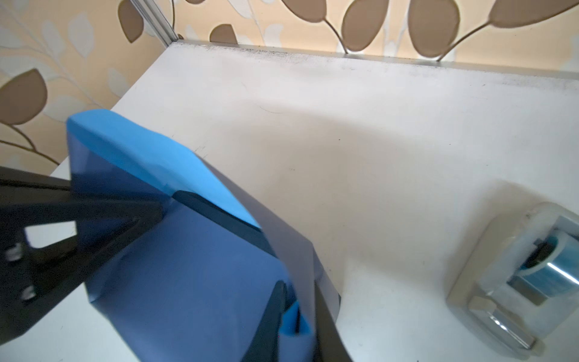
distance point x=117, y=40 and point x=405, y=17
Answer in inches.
25.5
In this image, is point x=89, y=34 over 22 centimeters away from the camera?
Yes.
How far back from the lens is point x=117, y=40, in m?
0.500
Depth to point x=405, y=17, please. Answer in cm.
31.9
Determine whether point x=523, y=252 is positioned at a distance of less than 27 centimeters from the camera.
Yes.
